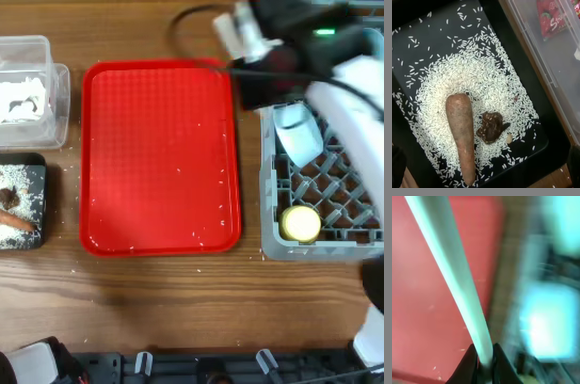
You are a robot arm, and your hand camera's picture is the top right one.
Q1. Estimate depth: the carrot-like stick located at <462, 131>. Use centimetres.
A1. About 21.0 centimetres from the camera.

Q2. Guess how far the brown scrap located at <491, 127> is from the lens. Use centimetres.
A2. That's 22.5 centimetres.

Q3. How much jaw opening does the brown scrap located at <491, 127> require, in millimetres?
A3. Looks like 42 millimetres.

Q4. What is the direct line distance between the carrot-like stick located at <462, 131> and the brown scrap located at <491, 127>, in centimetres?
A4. Just about 4.0 centimetres.

